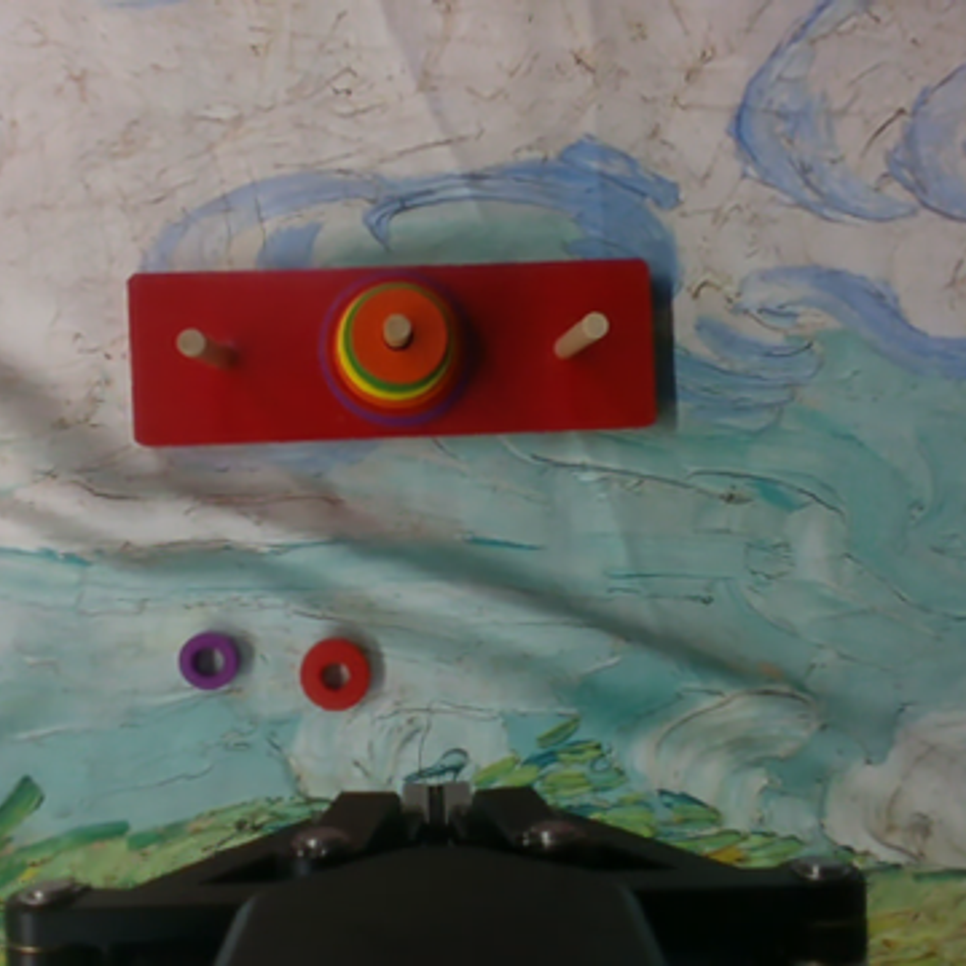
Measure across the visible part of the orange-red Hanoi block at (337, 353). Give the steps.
Real size ≈ 17.8 cm
Opposite edges: (133, 360), (654, 344)
Size in the image = √((654 − 133)² + (360 − 344)²) = 521 px
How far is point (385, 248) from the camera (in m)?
0.427
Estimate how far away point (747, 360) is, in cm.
43.3
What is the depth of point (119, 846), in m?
0.417
